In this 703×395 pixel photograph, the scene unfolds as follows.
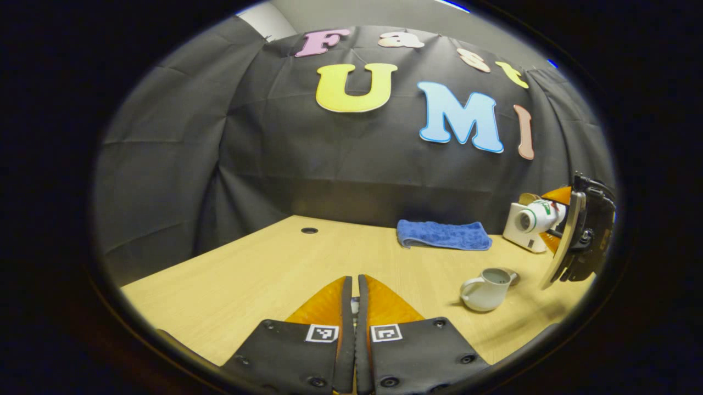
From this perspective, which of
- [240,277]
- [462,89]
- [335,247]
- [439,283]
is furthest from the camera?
[462,89]

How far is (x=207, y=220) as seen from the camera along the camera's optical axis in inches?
24.81

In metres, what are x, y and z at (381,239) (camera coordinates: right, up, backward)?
(0.094, -0.140, -0.565)

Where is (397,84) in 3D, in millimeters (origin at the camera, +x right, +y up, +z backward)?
(194, 578, -577)

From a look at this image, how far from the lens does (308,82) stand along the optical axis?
58.7 cm

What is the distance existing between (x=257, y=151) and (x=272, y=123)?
0.497 feet

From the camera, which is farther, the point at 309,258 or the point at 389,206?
the point at 389,206

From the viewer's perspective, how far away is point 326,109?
60.6 centimetres

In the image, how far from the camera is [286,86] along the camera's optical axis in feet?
1.92

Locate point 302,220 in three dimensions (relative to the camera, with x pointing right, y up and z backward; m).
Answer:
(-0.208, -0.084, -0.699)

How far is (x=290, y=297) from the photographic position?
0.792 feet

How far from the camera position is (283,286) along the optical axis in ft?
0.88

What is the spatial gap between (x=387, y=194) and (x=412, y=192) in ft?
0.32

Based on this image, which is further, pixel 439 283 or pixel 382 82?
pixel 382 82

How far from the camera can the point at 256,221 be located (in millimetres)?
717

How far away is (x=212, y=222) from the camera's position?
658 mm

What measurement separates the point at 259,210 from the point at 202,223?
319mm

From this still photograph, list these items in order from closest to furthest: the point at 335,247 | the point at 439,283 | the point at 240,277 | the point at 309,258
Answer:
the point at 240,277
the point at 439,283
the point at 309,258
the point at 335,247

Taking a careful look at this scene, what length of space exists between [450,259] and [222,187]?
95.6 centimetres

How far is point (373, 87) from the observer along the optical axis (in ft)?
1.88

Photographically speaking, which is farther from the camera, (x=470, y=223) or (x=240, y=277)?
(x=470, y=223)

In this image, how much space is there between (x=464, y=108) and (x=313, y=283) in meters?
0.87

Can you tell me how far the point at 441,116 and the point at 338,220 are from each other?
0.66m
